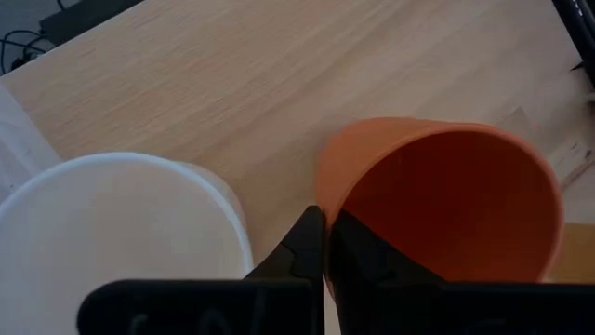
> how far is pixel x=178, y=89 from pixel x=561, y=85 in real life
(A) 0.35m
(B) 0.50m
(B) 0.50m
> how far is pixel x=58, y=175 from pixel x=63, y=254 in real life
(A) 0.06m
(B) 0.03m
(B) 0.03m
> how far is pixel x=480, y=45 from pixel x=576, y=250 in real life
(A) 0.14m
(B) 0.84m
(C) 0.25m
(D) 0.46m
(C) 0.25m
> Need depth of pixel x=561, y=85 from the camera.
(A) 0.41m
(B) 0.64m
(A) 0.41m
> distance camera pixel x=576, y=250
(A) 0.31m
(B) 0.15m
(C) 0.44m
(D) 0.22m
(A) 0.31m
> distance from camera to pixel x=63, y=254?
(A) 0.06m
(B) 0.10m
(B) 0.10m
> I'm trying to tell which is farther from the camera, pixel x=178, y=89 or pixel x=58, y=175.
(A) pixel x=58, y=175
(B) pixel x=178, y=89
(B) pixel x=178, y=89
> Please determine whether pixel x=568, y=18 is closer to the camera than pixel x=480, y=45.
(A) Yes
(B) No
(B) No
